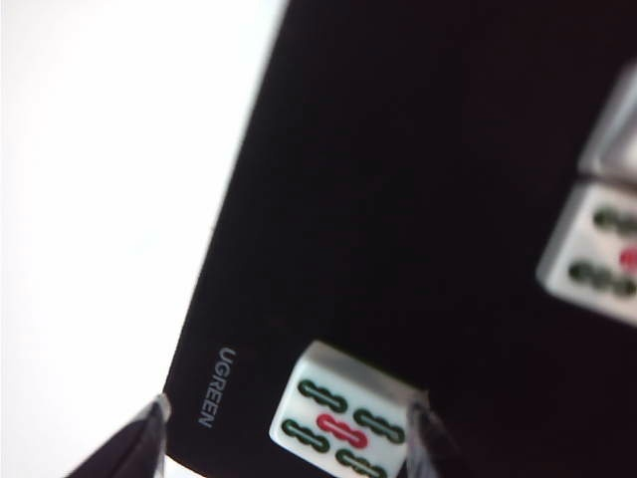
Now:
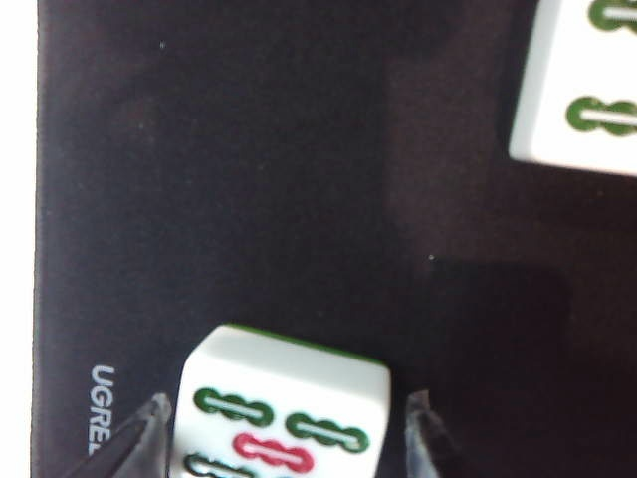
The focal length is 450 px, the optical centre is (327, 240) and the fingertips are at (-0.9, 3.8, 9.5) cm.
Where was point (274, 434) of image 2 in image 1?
[345, 419]
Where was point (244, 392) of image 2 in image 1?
[331, 388]
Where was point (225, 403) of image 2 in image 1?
[317, 392]
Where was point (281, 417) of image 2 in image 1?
[352, 410]
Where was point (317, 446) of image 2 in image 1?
[371, 433]
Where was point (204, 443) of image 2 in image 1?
[298, 415]
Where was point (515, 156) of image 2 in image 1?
[536, 278]
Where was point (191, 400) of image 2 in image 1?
[296, 385]
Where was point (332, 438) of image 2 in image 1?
[383, 430]
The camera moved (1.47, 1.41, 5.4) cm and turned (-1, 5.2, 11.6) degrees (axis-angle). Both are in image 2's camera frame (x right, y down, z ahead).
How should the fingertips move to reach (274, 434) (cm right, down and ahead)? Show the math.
In image 1: (345, 419)
Lens distortion: small
With the camera's turn undone = (345, 419) rotated by (1, -5.2, -11.6) degrees = (339, 406)
Parallax in x = 339 - 274 = 65 px
Pixels from centre = 339 - 327 = 12 px
Depth = (focal length · move right - pixels from centre · move ahead) / parallax = (450 · 1.47 - 12 · 5.4) / 65 = (661.5 - 64.8) / 65 = 596.7 / 65 = 9.2 cm
Right of the camera = (x - centre x) · depth / focal length = (274 - 327) · 9.2 / 450 = -1.1 cm
Down from the camera = (y - centre y) · depth / focal length = (434 - 240) · 9.2 / 450 = 4.0 cm
Offset = (right, down, depth) - fingertips = (-1.1, 4.0, 9.2) - (-0.9, 3.8, 9.5) = (-0.2, 0.2, -0.3) cm
Between the fingers? yes
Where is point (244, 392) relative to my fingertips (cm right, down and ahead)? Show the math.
In image 1: (331, 388)
Lens distortion: small
With the camera's turn undone = (331, 388) rotated by (1, -5.2, -11.6) degrees = (319, 380)
Parallax in x = 319 - 244 = 75 px
Pixels from centre = 319 - 327 = -8 px
Depth = (focal length · move right - pixels from centre · move ahead) / parallax = (450 · 1.47 - (-8) · 5.4) / 75 = (661.5 - (-43.2)) / 75 = 704.7 / 75 = 9.4 cm
Right of the camera = (x - centre x) · depth / focal length = (244 - 327) · 9.4 / 450 = -1.7 cm
Down from the camera = (y - centre y) · depth / focal length = (392 - 240) · 9.4 / 450 = 3.2 cm
Offset = (right, down, depth) - fingertips = (-1.7, 3.2, 9.4) - (-0.9, 3.8, 9.5) = (-0.8, -0.6, -0.1) cm
Between the fingers? yes
